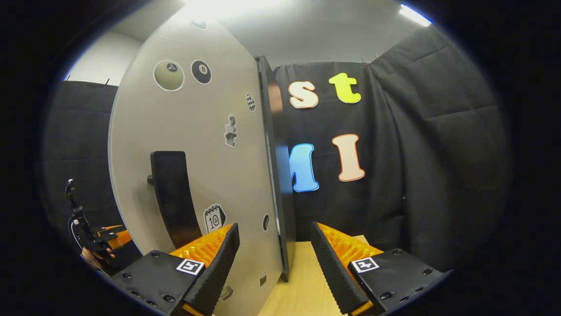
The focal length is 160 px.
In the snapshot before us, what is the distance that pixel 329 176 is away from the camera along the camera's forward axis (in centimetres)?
78.2

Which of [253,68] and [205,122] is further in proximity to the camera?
[253,68]

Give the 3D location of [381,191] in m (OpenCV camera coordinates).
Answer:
(0.556, 0.203, 0.710)

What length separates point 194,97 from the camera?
0.161m

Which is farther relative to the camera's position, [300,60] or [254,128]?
[300,60]

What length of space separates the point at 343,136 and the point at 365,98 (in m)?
0.330

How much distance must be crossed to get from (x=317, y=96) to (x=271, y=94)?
555 millimetres

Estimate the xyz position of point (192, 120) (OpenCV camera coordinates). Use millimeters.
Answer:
(-105, -52, 160)

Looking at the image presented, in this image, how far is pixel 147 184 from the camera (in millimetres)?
99

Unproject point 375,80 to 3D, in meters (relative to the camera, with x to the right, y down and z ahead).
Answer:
(0.628, -0.576, 0.757)

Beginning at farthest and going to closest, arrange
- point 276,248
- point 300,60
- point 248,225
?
point 300,60, point 276,248, point 248,225

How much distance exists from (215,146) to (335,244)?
0.621 ft

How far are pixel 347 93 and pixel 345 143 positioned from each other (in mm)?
362

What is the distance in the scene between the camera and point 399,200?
0.639 meters

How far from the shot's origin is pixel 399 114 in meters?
0.639

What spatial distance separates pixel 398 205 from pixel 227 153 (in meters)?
0.902

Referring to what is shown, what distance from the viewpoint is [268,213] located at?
1.090 ft

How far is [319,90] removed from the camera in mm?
840

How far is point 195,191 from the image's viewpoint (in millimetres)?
153

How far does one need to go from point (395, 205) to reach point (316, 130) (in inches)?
26.18

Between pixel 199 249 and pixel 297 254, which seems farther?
pixel 297 254

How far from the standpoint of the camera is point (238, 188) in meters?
0.238

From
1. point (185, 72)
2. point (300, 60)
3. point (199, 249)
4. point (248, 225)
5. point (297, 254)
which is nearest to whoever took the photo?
point (199, 249)
